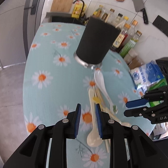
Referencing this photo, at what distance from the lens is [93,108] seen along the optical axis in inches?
7.85

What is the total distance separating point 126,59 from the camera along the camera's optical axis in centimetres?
39.1

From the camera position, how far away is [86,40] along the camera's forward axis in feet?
0.719

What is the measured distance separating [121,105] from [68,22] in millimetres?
1115

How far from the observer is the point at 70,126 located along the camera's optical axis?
0.238 feet

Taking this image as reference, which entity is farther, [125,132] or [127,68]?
[127,68]

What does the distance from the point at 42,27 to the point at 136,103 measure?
0.640 meters

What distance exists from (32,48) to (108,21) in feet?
1.745

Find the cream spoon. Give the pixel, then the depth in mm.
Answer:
(93,124), 176 mm

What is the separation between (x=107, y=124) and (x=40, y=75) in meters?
0.209

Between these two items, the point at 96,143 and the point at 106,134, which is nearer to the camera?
the point at 106,134

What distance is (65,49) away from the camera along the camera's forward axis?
30.3 centimetres

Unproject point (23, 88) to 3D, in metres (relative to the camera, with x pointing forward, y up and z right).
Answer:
(0.166, -0.010, -0.160)

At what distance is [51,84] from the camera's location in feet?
0.658

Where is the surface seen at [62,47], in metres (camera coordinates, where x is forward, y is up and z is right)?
(0.304, 0.152, -0.091)

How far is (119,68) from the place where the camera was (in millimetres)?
351

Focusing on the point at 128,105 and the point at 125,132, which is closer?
the point at 125,132

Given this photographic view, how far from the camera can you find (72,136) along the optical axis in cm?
6.5
